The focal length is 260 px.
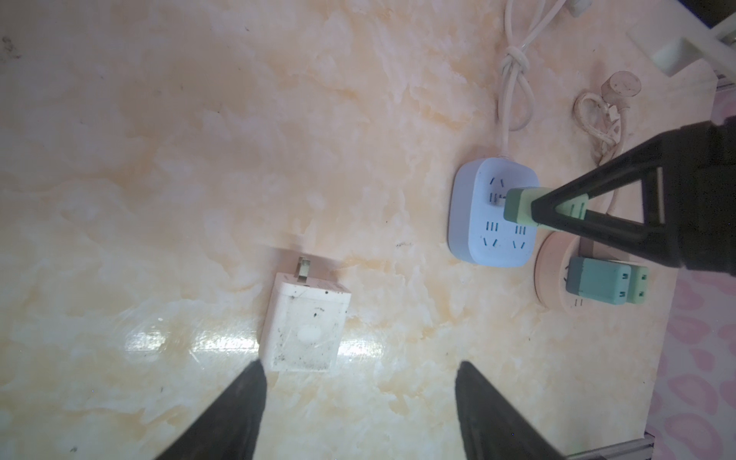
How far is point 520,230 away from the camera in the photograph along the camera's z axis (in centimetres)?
26.3

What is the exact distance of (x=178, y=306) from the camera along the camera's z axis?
172 millimetres

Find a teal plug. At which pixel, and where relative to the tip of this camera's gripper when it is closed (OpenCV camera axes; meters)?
(597,285), offset (0.263, 0.005, 0.187)

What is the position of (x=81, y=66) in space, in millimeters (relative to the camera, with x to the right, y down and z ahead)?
(-156, -86, 145)

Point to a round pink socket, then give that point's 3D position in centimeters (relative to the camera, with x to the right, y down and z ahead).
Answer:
(553, 259), at (23.6, 3.3, 30.9)

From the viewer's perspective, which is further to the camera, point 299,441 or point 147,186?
point 299,441

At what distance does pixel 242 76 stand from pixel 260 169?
59 mm

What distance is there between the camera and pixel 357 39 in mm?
209

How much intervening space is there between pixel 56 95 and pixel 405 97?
0.759ft

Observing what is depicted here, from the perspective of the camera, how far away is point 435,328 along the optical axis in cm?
26.6

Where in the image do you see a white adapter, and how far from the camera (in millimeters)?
(305, 322), 177 millimeters

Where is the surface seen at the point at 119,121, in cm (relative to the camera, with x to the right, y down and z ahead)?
(-14.2, -6.1, 15.3)

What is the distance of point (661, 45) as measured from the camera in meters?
0.419

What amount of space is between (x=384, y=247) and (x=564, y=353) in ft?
1.123

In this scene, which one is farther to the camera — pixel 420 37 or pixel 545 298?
pixel 545 298

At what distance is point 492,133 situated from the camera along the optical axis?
0.279m

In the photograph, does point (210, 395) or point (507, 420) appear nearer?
point (507, 420)

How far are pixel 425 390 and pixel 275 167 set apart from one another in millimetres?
251

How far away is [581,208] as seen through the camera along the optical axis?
0.621 feet

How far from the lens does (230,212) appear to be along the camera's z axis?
7.12 inches
